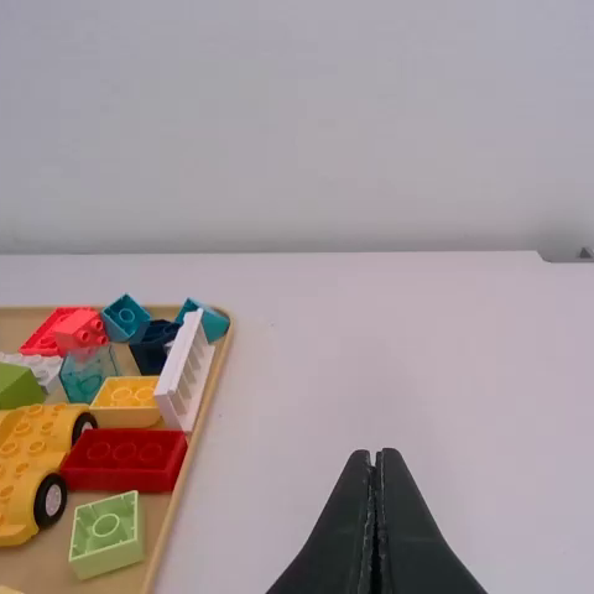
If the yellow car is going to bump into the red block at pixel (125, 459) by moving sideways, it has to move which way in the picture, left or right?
right
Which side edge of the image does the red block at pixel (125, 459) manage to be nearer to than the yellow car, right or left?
right
